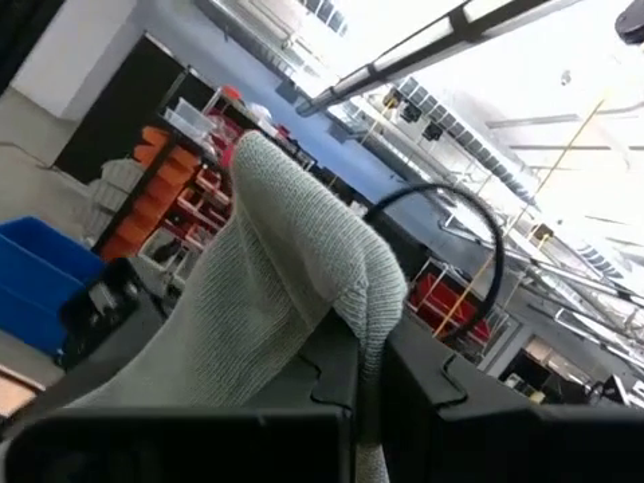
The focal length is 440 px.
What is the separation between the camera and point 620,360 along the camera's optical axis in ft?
17.224

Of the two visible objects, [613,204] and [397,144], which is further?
[397,144]

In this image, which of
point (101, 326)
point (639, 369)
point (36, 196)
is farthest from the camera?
point (639, 369)

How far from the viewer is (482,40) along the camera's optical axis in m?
1.972

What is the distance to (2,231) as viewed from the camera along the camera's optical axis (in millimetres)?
2025

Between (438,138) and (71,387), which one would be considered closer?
(71,387)

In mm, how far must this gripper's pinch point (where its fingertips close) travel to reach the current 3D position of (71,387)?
136

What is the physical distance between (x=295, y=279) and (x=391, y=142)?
498.5 cm

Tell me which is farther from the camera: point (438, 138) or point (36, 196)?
point (438, 138)

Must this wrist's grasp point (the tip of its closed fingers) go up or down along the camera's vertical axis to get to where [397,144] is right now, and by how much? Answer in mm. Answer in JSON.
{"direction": "up", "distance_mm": 1111}

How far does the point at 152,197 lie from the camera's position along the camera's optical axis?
95.60 inches

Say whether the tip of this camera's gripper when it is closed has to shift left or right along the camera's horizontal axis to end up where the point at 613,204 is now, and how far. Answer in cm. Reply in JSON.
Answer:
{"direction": "right", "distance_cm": 262.5}

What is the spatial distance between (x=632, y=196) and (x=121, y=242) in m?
3.961

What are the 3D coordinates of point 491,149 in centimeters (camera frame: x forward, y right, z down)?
(421.3, 163.9, -89.0)

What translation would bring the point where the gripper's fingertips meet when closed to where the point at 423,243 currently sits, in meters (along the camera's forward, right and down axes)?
(5.271, 1.238, 0.005)

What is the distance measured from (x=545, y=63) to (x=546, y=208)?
2.036 meters

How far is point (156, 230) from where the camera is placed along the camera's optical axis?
2191mm

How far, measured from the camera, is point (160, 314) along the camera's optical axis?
8.78 inches

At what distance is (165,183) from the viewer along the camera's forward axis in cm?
241.3

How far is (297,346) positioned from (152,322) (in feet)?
0.467

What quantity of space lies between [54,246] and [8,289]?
389mm

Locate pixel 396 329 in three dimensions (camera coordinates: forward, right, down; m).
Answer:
(0.086, 0.015, 0.017)

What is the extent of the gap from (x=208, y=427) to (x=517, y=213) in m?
5.180

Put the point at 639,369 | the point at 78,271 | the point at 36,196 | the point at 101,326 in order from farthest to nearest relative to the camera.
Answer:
the point at 639,369
the point at 36,196
the point at 78,271
the point at 101,326

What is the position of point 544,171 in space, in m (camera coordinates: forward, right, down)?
(4.189, 2.134, -0.679)

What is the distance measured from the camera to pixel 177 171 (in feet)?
7.918

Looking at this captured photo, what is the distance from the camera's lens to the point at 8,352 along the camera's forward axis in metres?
1.873
